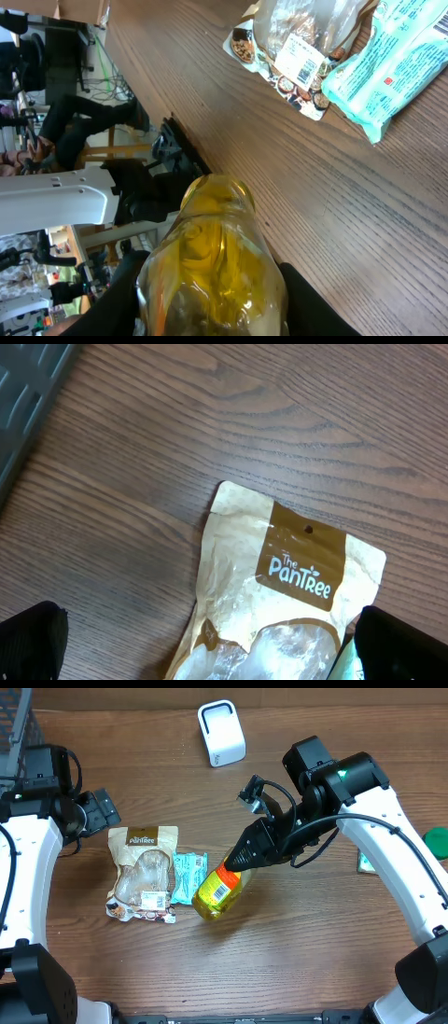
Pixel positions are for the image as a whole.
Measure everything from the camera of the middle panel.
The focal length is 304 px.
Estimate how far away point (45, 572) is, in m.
0.23
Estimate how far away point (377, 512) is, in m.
0.25
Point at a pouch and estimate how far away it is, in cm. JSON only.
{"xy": [282, 596], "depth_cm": 21.4}
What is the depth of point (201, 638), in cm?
21.4
